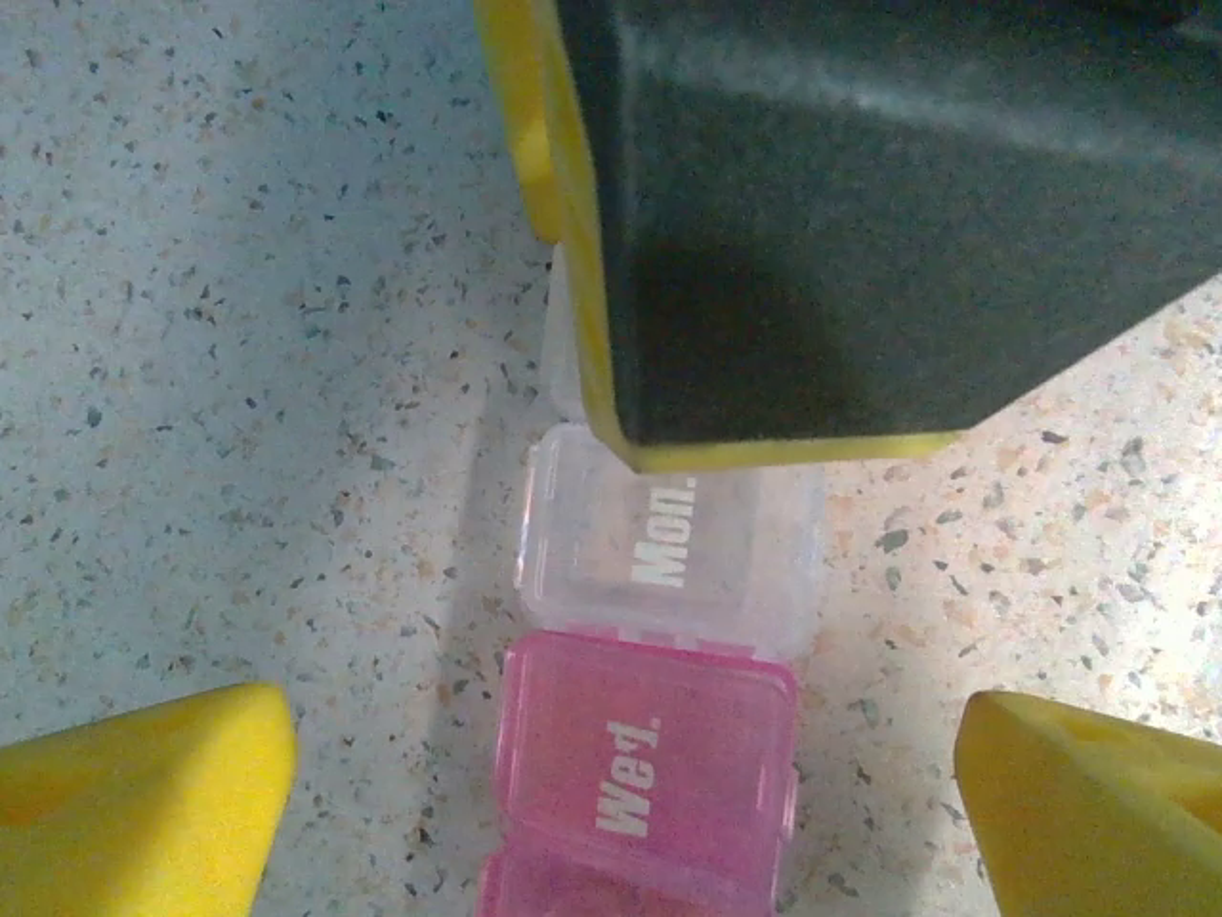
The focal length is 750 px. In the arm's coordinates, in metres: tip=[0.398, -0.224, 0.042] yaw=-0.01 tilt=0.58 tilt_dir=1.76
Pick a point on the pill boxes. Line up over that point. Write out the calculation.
Pill boxes: pixel (659, 554)
Spot straight below the gripper: (626, 718)
Offset right in the image ≈ 0.003 m
Offset up in the image ≈ 0.021 m
Image right, in the arm's axes = (cos(yaw), sin(yaw)) = (cos(-0.01), sin(-0.01)) = (1.000, -0.010)
Image up, in the arm's axes = (-sin(yaw), cos(yaw)) = (0.010, 1.000)
Move = offset right × image right + offset up × image up = 0.003 × (1.000, -0.010) + 0.021 × (0.010, 1.000) = (0.003, 0.021) m
Target = tip + move = (0.398, -0.224) + (0.003, 0.021) = (0.401, -0.203) m
Distance to move = √(0.003² + 0.021²) = 0.021 m
Already lined up (within 0.02 m)? 0.021 ≥ 0.02, so no
